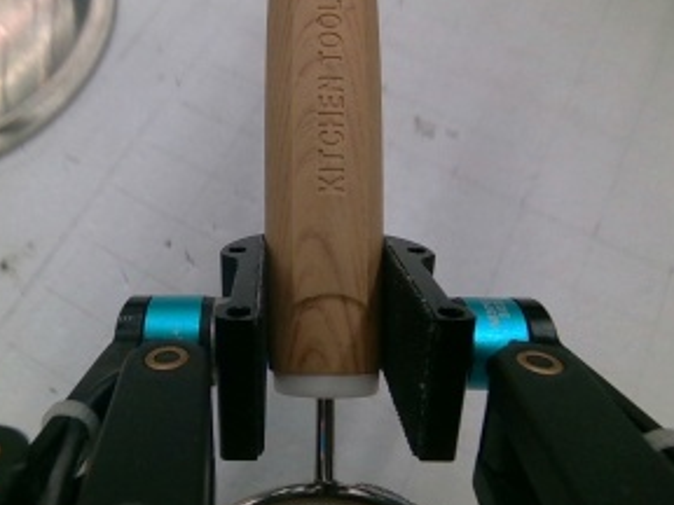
point x=59, y=305 ↔ point x=50, y=440 distance (cm) ... 10.2
direct distance point x=188, y=176–point x=431, y=482 (cm) ... 11.9
depth reading for point x=188, y=176 (cm) ... 16.7
depth reading for point x=50, y=440 (cm) ... 5.7
distance from point x=326, y=73 to point x=555, y=26 (cm) ... 15.3
